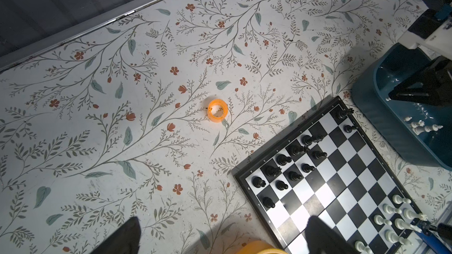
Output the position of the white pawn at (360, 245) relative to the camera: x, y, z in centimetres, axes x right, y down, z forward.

(24.9, 19.7, 30.5)

